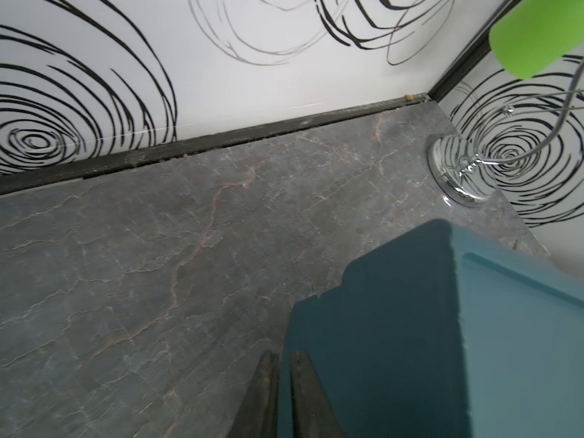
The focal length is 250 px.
Distance from camera: which is greater, pixel (156, 157) or pixel (189, 352)?
=> pixel (156, 157)
What depth does the camera see pixel (151, 147) at, in cm?
=> Its depth is about 33 cm.
Find which of pixel (254, 387) and pixel (163, 43) lies farther from the camera.
=> Probably pixel (163, 43).
